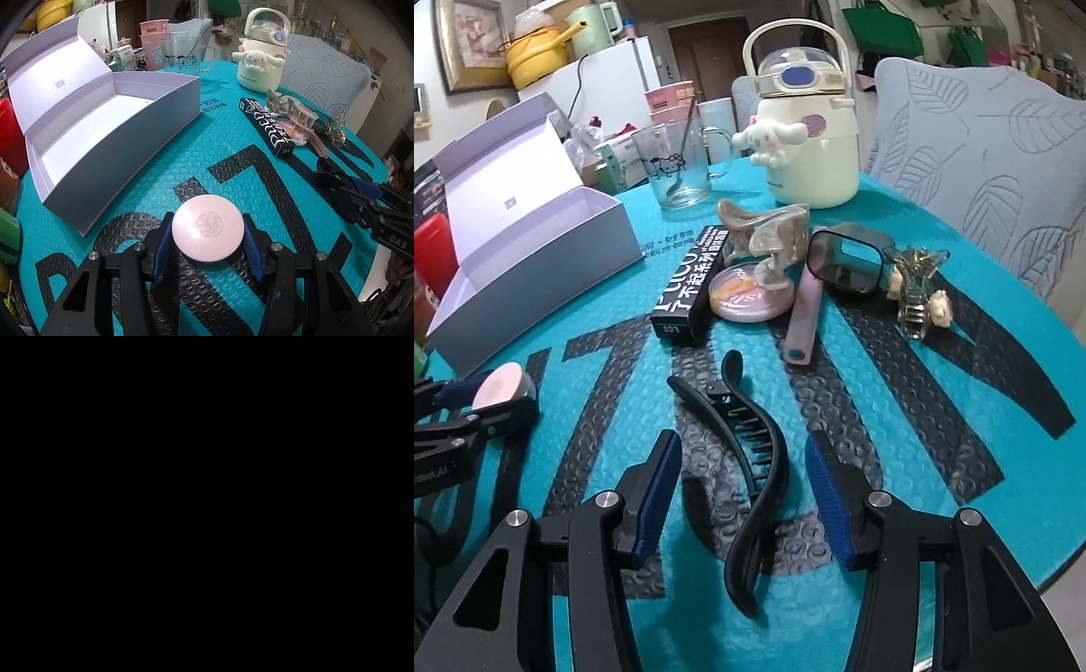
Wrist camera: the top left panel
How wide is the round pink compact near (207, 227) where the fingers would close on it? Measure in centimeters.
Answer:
Roughly 4.8cm.
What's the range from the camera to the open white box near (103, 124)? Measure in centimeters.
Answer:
Close to 20.7cm.
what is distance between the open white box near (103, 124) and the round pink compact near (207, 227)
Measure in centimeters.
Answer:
They're about 22.9cm apart.
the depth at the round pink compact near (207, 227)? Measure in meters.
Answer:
It's 0.101m away.
